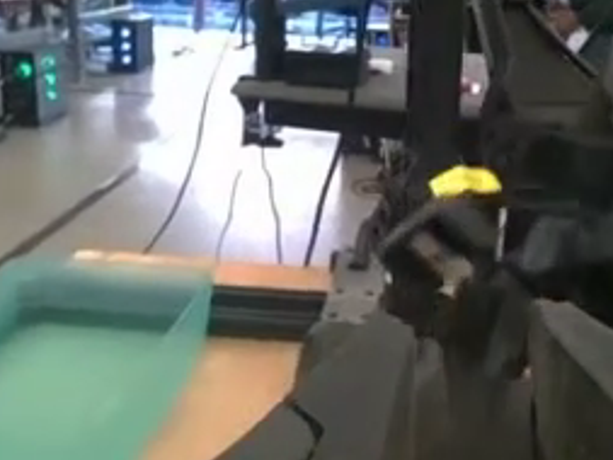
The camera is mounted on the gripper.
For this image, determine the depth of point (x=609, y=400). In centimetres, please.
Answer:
Approximately 7.4 cm.
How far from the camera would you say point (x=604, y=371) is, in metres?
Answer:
Approximately 0.079 m.
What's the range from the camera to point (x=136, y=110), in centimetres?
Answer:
527.4 cm or so.
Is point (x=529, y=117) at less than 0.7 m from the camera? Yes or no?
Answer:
Yes
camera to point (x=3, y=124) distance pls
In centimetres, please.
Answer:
Around 488.5 cm.
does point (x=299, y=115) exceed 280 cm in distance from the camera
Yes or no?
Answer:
No
